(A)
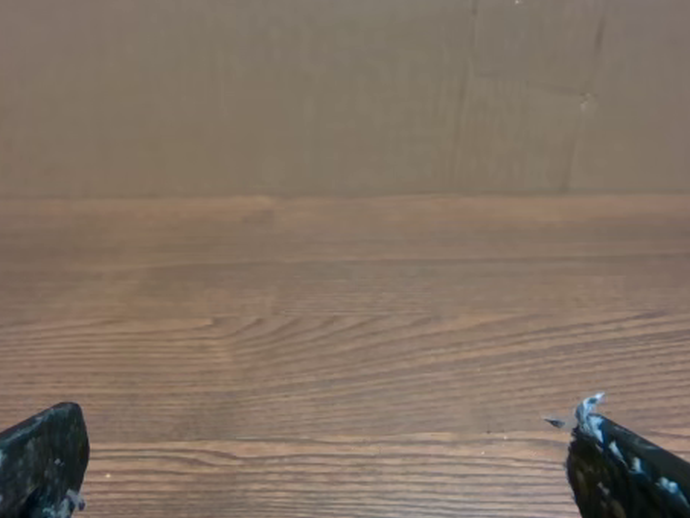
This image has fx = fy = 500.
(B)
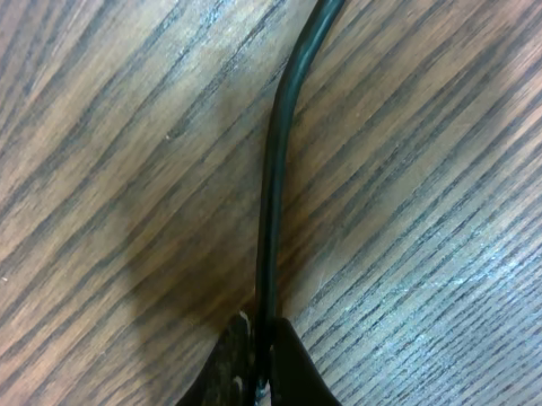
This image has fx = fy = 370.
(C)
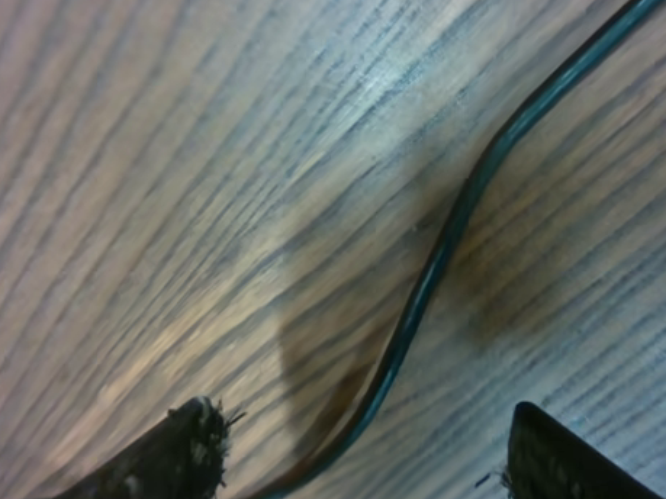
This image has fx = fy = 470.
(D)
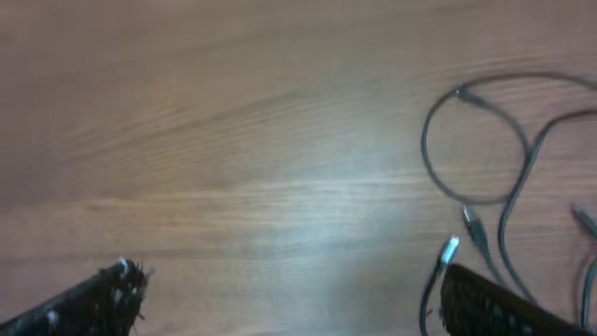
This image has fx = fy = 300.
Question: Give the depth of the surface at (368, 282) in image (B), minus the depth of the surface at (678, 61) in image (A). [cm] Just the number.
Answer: -46.9

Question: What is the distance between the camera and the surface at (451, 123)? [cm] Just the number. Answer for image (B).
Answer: 8.3

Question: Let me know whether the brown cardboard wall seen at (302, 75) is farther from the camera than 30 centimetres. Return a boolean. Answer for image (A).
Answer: True

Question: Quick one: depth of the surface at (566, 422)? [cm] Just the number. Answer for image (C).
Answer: 11.5

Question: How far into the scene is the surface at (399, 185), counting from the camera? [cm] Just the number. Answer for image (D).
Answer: 34.6

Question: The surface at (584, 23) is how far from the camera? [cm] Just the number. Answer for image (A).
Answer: 54.1

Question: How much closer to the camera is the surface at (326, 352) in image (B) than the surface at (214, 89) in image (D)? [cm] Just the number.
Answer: 32.5

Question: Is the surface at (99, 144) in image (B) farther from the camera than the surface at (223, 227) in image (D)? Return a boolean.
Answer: False

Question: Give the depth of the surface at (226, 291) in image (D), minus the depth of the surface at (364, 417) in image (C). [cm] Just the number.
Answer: 22.9

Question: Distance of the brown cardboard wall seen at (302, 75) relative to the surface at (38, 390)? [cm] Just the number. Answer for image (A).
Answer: 40.4

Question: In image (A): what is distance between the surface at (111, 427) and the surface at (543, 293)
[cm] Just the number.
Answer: 35.4

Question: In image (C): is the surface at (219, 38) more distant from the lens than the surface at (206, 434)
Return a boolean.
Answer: True

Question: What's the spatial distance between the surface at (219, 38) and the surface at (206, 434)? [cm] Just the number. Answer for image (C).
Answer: 9.3

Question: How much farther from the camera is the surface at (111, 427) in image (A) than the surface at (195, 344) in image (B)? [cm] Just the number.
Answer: 20.2

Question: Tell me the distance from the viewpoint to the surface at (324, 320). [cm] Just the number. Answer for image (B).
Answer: 9.9

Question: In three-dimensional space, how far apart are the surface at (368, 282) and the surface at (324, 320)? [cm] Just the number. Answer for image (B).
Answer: 1.6

